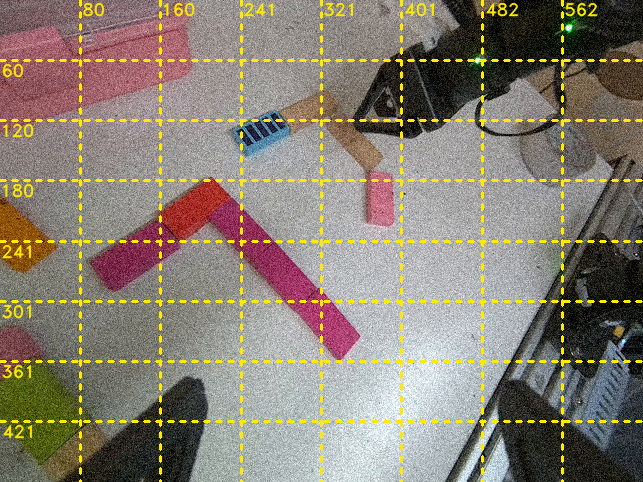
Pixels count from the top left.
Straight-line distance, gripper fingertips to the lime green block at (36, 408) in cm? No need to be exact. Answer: 26
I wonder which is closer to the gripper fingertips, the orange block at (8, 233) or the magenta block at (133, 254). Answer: magenta block
